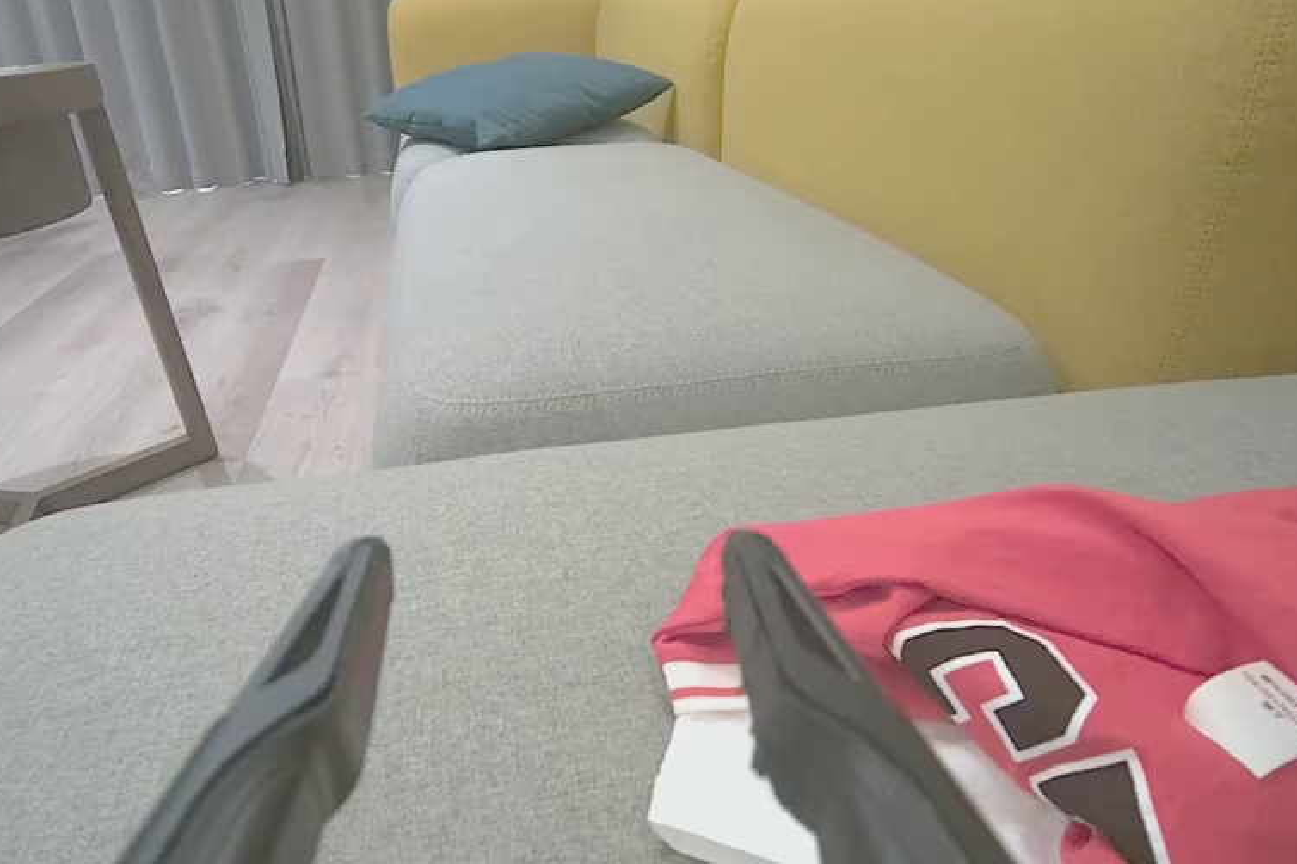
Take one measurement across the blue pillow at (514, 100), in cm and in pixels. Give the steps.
Physical size ≈ 65.7 cm
Opposite edges: (367, 117), (671, 83)
Size in the image = √((671 − 367)² + (117 − 83)²) = 306 px
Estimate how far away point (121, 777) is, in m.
0.276
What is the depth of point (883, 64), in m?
0.992
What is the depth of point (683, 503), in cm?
40.2
